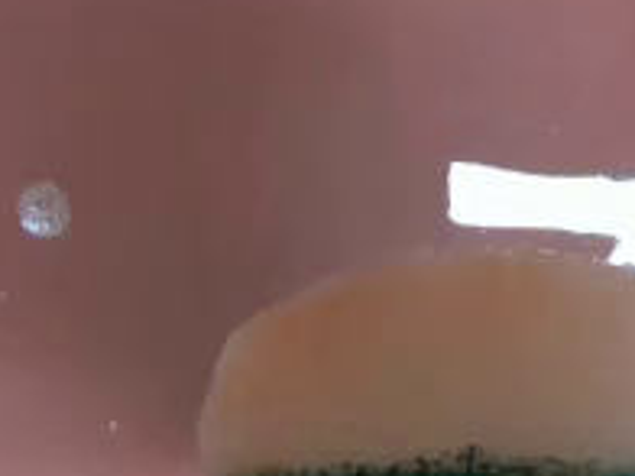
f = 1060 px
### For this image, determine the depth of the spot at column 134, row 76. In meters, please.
About 0.194 m from the camera.

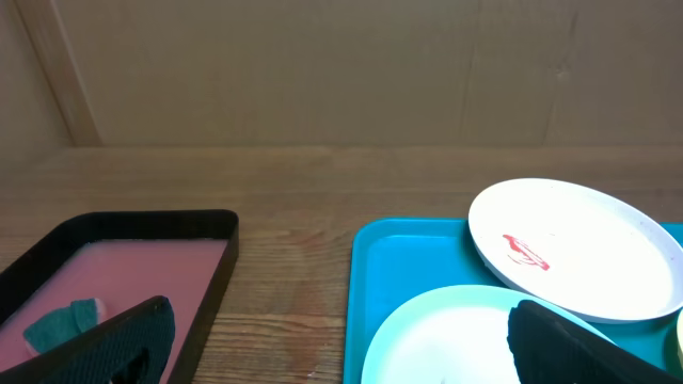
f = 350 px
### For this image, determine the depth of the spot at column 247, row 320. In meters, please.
About 0.294 m from the camera.

